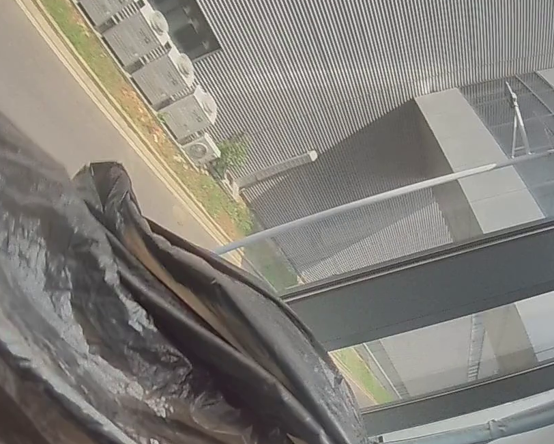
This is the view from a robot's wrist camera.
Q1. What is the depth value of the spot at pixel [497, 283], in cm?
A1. 81.3 centimeters.

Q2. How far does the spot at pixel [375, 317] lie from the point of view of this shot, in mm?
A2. 894 millimeters.

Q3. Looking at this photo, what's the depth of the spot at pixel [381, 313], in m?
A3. 0.891 meters.

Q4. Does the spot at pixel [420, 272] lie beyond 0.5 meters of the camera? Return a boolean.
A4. True

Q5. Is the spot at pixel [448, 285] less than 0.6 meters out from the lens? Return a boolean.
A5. False

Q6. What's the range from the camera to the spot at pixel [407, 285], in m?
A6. 0.890 meters.

